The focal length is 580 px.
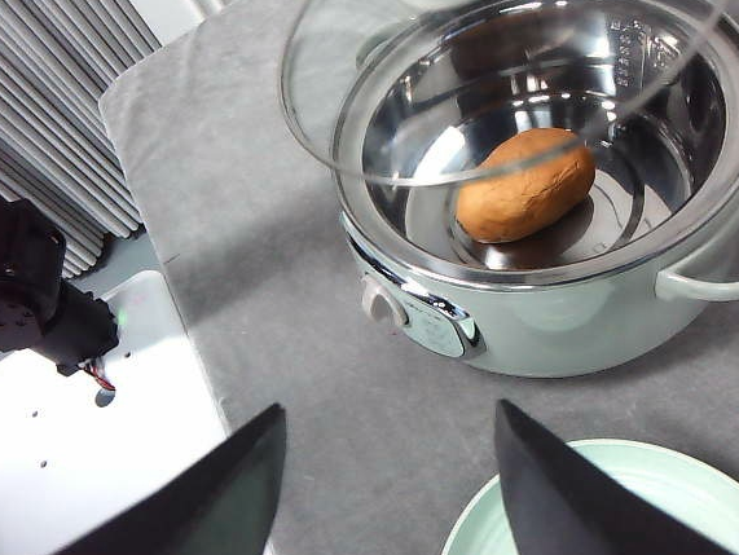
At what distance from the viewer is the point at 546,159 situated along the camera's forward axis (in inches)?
13.87

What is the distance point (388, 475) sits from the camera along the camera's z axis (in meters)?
0.391

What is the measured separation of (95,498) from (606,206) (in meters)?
0.435

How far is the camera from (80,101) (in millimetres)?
1382

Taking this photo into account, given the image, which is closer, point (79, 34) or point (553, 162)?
point (553, 162)

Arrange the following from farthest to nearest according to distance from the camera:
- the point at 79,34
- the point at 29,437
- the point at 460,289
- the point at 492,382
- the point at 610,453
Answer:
1. the point at 79,34
2. the point at 29,437
3. the point at 492,382
4. the point at 610,453
5. the point at 460,289

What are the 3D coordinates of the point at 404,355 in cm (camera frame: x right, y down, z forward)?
(2.6, 5.8, 43.2)

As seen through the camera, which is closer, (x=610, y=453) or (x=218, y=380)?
(x=610, y=453)

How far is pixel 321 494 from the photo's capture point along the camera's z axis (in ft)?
1.310

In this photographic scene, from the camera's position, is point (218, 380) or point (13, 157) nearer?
point (218, 380)

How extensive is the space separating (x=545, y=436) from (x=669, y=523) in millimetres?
31

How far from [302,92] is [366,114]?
25.5cm

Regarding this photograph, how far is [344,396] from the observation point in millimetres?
430

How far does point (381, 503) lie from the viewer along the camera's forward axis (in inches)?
15.10

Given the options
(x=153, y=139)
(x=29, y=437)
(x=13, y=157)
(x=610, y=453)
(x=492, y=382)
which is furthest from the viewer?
(x=13, y=157)

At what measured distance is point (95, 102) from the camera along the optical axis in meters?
1.400

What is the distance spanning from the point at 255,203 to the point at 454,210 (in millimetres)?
219

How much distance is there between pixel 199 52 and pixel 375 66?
406 mm

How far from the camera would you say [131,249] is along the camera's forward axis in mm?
1660

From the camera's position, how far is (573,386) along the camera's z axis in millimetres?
381

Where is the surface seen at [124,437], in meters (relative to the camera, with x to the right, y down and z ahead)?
(-0.194, 0.128, 0.473)

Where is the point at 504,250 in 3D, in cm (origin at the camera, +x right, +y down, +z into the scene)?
(9.2, -1.9, 39.6)

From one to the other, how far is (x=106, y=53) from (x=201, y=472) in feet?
4.826
